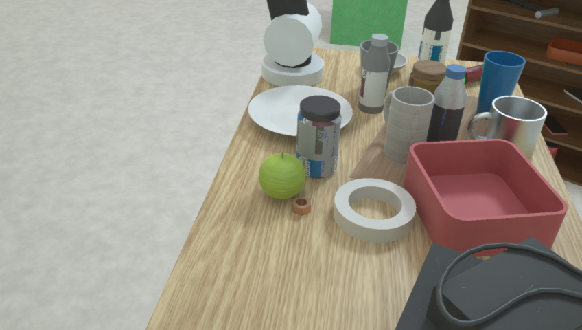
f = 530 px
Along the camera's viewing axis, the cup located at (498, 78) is 95 centimetres out.
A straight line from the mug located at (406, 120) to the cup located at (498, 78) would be 24 centimetres long.
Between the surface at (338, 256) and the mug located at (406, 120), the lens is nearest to the surface at (338, 256).
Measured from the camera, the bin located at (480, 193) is 81 centimetres away.
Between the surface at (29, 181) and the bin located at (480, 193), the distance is 195 centimetres.
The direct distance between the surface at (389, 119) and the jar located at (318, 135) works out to 15 centimetres.
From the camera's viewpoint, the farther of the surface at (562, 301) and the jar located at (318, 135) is the jar located at (318, 135).
